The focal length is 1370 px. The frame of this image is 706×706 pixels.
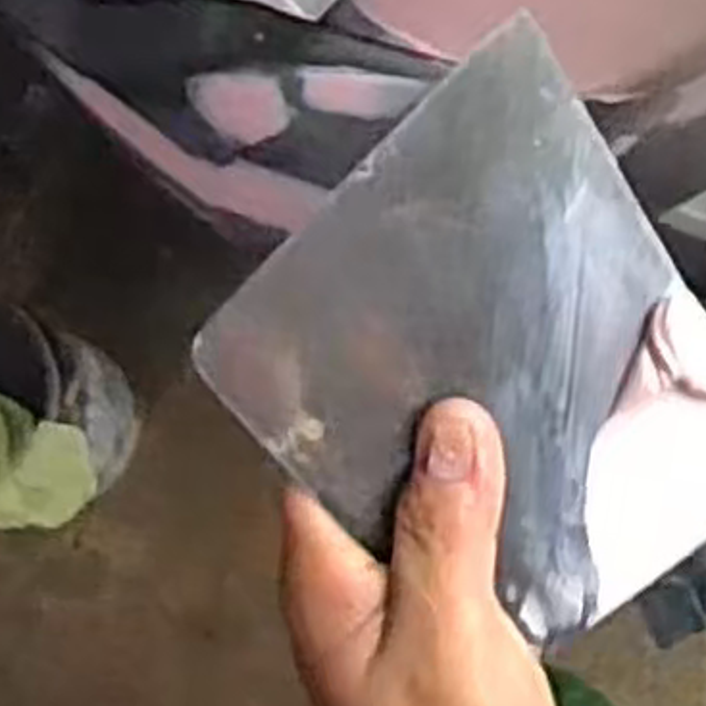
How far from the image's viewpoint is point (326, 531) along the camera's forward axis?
307 millimetres

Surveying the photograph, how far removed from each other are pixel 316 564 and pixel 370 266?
0.223 ft

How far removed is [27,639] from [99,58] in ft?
3.20

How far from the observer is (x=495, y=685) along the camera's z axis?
0.30 metres

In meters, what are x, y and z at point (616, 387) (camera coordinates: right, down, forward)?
(0.063, 0.008, 0.323)

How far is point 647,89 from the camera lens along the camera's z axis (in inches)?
25.59

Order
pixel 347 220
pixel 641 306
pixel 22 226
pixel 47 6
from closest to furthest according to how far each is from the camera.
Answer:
pixel 347 220, pixel 641 306, pixel 47 6, pixel 22 226

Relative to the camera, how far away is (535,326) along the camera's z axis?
1.023ft

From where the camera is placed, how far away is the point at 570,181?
0.30m

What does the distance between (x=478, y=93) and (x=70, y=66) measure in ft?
2.01

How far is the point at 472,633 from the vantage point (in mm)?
300

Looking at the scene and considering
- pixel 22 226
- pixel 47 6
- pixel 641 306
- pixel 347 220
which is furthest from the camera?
pixel 22 226

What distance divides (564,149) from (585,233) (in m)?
0.02

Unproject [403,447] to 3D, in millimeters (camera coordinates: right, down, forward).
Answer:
(11, 21, 309)

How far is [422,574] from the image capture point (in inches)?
11.84

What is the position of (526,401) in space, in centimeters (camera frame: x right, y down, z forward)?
(4.0, 1.1, 31.8)

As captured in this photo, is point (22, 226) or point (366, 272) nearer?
point (366, 272)

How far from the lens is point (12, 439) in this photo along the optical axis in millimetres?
1448

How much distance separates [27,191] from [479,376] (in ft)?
4.79

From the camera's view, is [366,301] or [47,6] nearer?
[366,301]

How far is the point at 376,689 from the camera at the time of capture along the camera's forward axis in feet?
0.99

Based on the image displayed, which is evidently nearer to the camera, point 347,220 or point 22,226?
point 347,220
